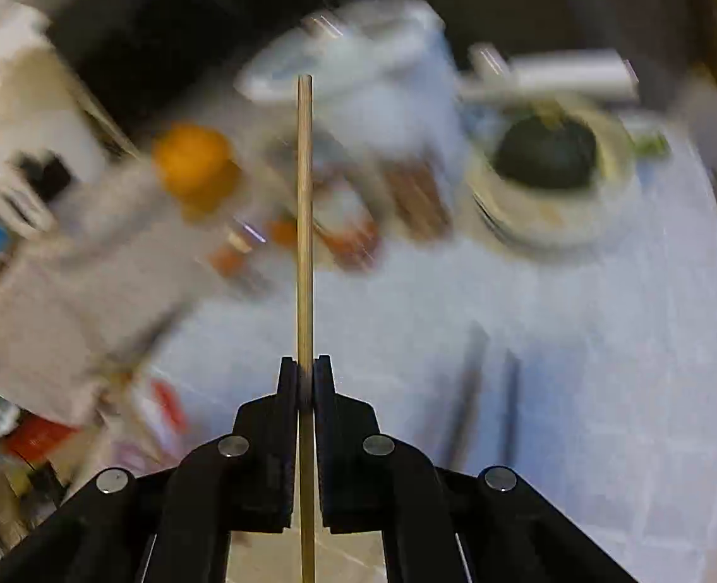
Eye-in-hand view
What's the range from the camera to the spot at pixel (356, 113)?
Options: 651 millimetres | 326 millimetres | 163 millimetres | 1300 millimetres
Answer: 326 millimetres
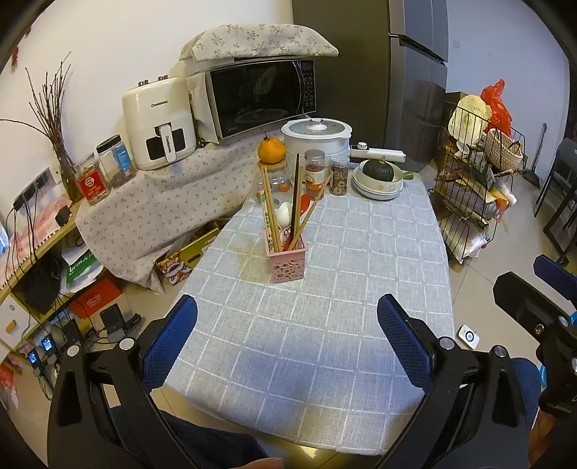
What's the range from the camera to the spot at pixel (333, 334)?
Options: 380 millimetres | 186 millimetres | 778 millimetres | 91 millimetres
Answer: 380 millimetres
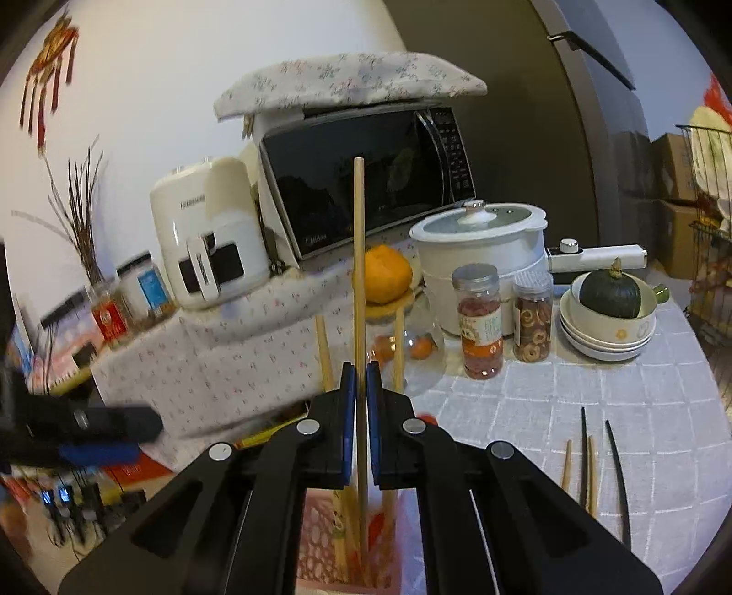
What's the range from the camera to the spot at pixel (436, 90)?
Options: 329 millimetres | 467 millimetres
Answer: 467 millimetres
